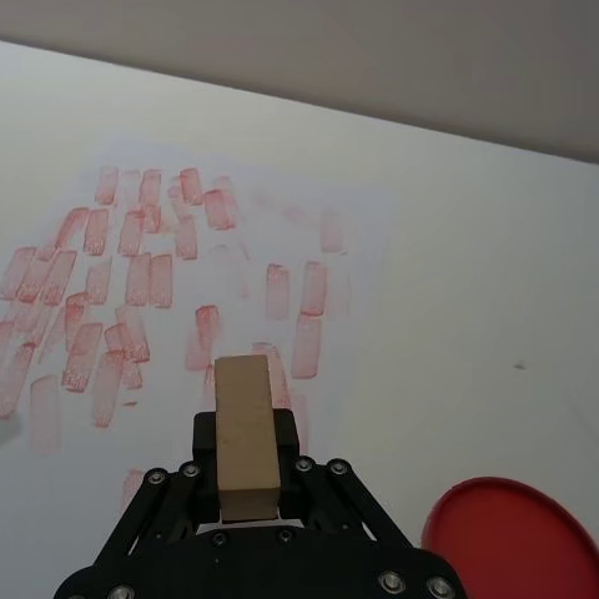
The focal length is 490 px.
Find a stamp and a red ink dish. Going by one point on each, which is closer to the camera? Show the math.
Stamp: at (247, 434), depth ~ 15.2 cm
Red ink dish: at (533, 549), depth ~ 18.4 cm
Depths: 15.2 < 18.4
Answer: stamp
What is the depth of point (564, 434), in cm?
21.9
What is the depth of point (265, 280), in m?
0.273
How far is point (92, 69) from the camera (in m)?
0.420
